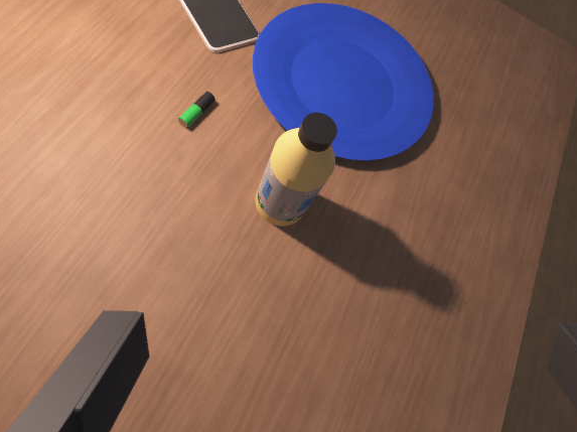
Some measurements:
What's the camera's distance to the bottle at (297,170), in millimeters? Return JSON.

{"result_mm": 379}

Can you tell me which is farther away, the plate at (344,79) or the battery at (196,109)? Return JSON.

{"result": "plate"}

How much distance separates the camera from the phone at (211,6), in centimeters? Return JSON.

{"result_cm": 56.6}

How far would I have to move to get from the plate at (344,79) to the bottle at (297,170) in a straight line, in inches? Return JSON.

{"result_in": 10.0}

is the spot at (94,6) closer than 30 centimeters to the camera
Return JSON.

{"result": false}

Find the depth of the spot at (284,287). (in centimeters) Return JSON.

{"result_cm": 46.0}

